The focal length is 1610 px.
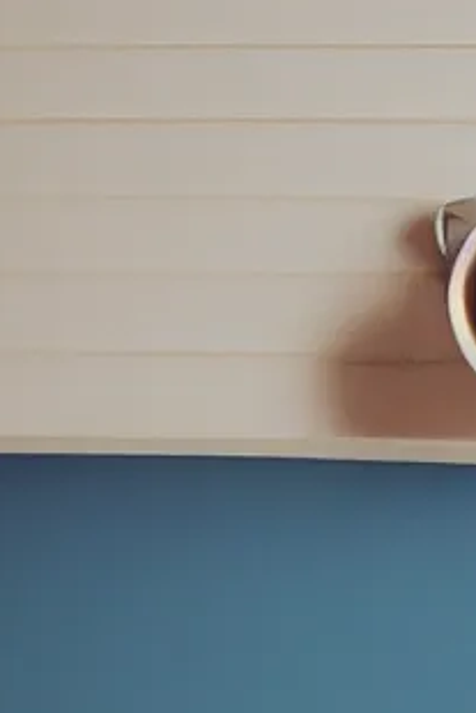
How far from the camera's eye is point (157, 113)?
2.06 ft

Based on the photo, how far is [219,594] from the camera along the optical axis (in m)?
0.70

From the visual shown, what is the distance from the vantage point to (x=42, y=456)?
0.63 metres

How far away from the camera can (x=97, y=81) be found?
0.64 m

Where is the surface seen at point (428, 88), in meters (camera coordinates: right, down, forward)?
(0.07, -0.10, 0.62)

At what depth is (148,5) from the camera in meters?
0.65

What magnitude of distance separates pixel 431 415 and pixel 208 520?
0.12 meters

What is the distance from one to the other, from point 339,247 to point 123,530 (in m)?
0.15

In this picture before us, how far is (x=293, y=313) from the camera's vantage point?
0.60m

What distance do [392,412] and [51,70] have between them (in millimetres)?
196

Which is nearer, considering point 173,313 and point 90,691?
point 173,313

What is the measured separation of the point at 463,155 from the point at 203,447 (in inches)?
5.8

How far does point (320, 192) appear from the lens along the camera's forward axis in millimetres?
611

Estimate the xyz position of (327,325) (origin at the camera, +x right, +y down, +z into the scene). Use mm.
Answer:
(33, -12, 596)

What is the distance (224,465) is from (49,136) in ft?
0.48

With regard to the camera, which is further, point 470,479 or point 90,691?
point 90,691

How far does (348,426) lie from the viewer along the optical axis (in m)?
0.58

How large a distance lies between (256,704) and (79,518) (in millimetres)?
153

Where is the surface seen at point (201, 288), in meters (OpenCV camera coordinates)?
(-0.01, -0.03, 0.61)

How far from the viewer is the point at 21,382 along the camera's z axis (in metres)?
0.60
